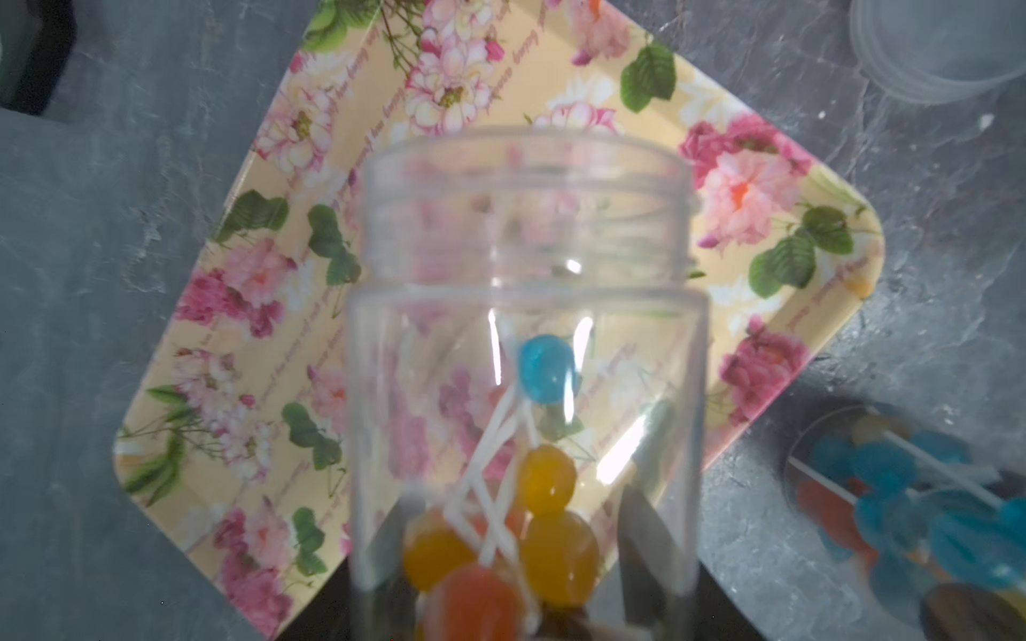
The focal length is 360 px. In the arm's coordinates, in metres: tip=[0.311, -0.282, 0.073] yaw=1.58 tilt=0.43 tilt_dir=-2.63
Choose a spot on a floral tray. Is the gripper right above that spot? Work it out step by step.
Floral tray: pixel (222, 310)
Going straight down, the gripper lands at: (547, 422)
Offset right in the image ≈ -0.161 m
Offset up in the image ≈ 0.042 m
Image right, in the arm's axes = (cos(yaw), sin(yaw)) = (cos(1.58), sin(1.58)) = (-0.009, 1.000)
Image up, in the arm's axes = (-sin(yaw), cos(yaw)) = (-1.000, -0.009)
Move = offset right × image right + offset up × image up = -0.161 × (-0.009, 1.000) + 0.042 × (-1.000, -0.009) = (-0.041, -0.161) m
New position = tip + move = (0.311, -0.282) + (-0.041, -0.161) = (0.270, -0.443) m
Length of the move = √((-0.041)² + (-0.161)²) = 0.166 m
Lined up (within 0.02 m)? 0.166 ≥ 0.02, so no
